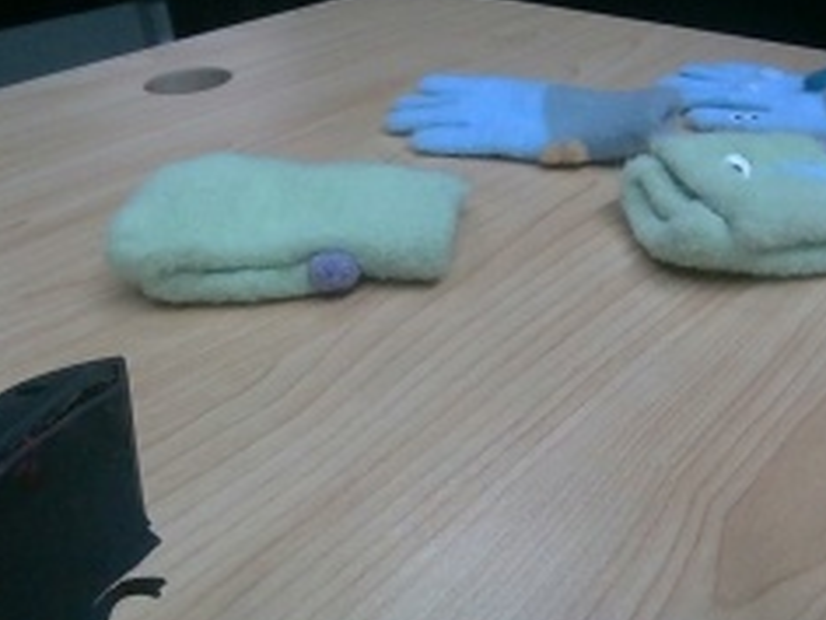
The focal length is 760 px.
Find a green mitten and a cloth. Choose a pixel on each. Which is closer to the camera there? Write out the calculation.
Green mitten: at (243, 229), depth ~ 23.9 cm
Cloth: at (547, 124), depth ~ 32.5 cm
Depths: 23.9 < 32.5
Closer: green mitten
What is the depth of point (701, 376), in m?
0.20
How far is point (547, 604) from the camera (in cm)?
14.9
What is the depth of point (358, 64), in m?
0.44
